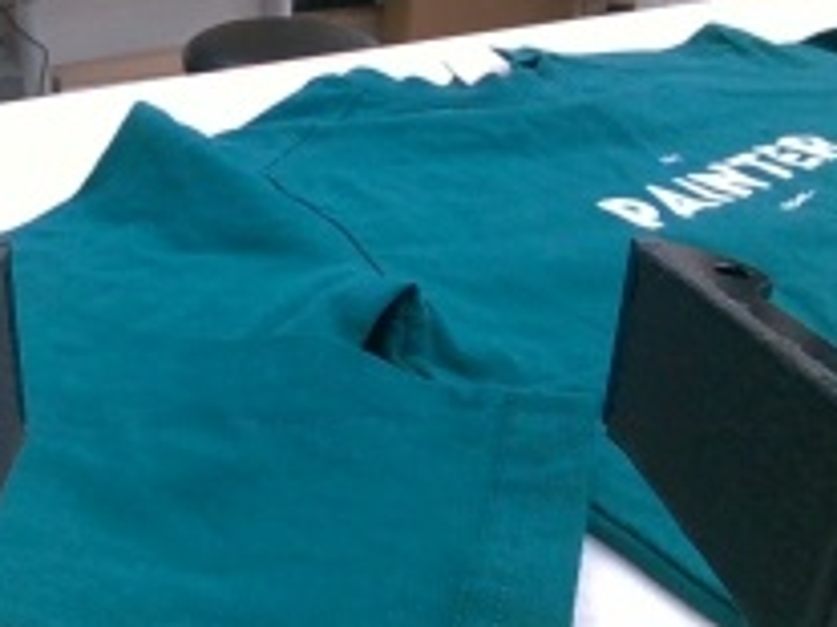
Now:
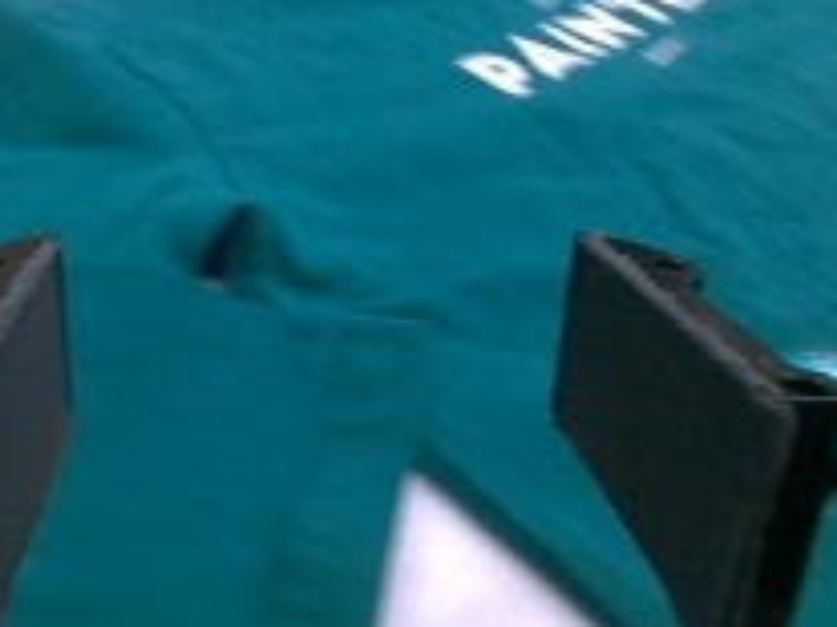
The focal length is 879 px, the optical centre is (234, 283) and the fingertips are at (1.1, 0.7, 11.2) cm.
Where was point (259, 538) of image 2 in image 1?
[435, 574]
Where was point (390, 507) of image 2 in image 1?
[571, 557]
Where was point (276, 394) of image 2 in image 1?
[444, 453]
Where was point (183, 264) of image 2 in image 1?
[348, 338]
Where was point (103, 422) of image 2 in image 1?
[277, 466]
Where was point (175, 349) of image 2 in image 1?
[343, 409]
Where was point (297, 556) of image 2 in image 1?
[475, 591]
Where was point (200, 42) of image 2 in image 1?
[347, 178]
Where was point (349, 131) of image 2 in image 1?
[494, 251]
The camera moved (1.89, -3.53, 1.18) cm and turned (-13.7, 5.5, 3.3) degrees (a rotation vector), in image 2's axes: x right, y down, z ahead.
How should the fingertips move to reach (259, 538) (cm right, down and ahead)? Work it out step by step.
In image 1: (435, 574)
Lens distortion: small
Without the rotation = (435, 574) rotated by (13.7, -5.5, -3.3) degrees = (350, 342)
Shift in y = 342 - 538 = -196 px
Pixels from centre = 342 - 283 = 59 px
Depth = (focal length * move down - pixels from centre * move ahead) / shift = (879 * (-3.53) - 59 * 1.18) / (-196) = (-3102.87 - 69.62) / (-196) = -3172.49 / (-196) = 16.2 cm
Right of the camera = (x - centre x) * depth / focal length = (259 - 234) * 16.2 / 879 = 0.5 cm
Down from the camera = (y - centre y) * depth / focal length = (538 - 283) * 16.2 / 879 = 4.7 cm
From the fingertips = (right, down, depth) - fingertips = (0.5, 4.7, 16.2) - (1.1, 0.7, 11.2) = (-0.6, 4.0, 5.0) cm
Between the fingers? no
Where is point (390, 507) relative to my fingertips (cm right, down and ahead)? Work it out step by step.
In image 1: (571, 557)
Lens distortion: small
Without the rotation = (571, 557) rotated by (13.7, -5.5, -3.3) degrees = (474, 318)
Shift in y = 318 - 507 = -189 px
Pixels from centre = 318 - 283 = 35 px
Depth = (focal length * move down - pixels from centre * move ahead) / shift = (879 * (-3.53) - 35 * 1.18) / (-189) = (-3102.87 - 41.3) / (-189) = -3144.17 / (-189) = 16.6 cm
Right of the camera = (x - centre x) * depth / focal length = (390 - 234) * 16.6 / 879 = 2.9 cm
Down from the camera = (y - centre y) * depth / focal length = (507 - 283) * 16.6 / 879 = 4.2 cm
From the fingertips = (right, down, depth) - fingertips = (2.9, 4.2, 16.6) - (1.1, 0.7, 11.2) = (1.8, 3.5, 5.4) cm
Between the fingers? no
